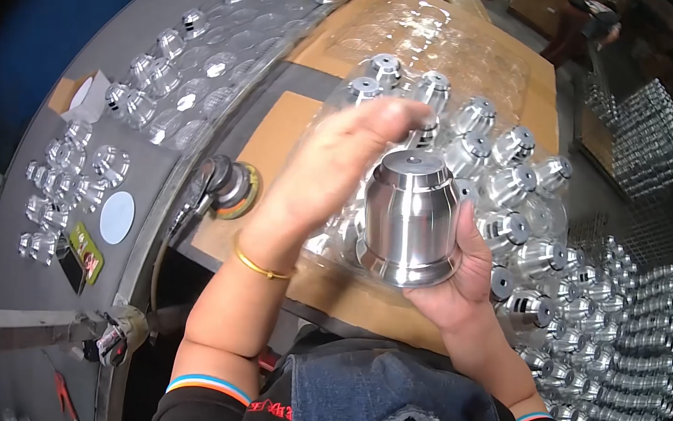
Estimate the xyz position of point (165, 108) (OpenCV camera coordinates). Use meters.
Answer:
(-0.426, -0.264, 0.571)

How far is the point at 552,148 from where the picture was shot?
666 millimetres

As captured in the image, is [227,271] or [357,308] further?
[357,308]

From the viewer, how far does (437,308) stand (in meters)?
0.208

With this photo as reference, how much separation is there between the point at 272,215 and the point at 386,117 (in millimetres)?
96

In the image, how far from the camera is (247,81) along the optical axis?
61.7cm

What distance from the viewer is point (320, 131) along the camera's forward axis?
181mm

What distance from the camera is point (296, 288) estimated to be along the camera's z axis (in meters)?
0.493

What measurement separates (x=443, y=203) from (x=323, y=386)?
0.550ft

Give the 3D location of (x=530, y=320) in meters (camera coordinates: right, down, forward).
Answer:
(0.320, 0.175, 0.357)

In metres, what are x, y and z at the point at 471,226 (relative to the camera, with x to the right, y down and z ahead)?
(0.101, 0.011, 0.195)

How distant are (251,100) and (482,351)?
650 millimetres

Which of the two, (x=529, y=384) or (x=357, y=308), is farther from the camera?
(x=357, y=308)

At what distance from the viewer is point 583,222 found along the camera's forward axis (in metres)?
1.266

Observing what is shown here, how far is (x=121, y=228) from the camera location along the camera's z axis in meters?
0.480

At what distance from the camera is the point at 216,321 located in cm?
22.0

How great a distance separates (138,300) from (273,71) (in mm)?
627

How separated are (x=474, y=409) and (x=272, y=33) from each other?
2.889 ft

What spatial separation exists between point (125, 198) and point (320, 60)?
0.574m

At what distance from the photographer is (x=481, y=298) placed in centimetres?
20.4
